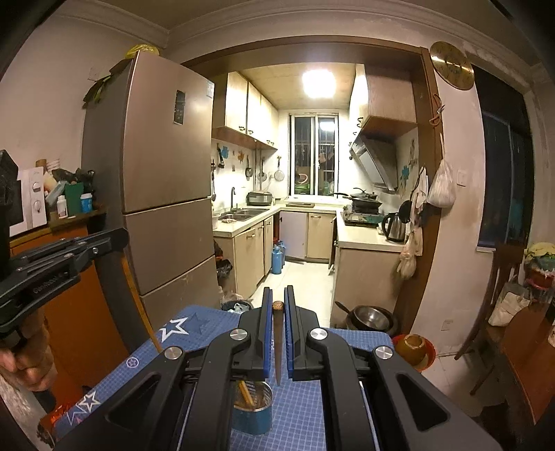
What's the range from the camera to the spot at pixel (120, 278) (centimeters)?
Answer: 79.2 centimeters.
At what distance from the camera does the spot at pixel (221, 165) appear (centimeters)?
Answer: 241.3 centimeters.
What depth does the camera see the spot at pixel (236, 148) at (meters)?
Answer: 2.688 meters.
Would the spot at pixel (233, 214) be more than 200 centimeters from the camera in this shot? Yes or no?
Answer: Yes.
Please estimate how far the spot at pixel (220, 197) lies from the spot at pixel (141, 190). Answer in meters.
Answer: 1.773 meters.
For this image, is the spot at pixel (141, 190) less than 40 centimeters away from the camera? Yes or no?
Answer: No.
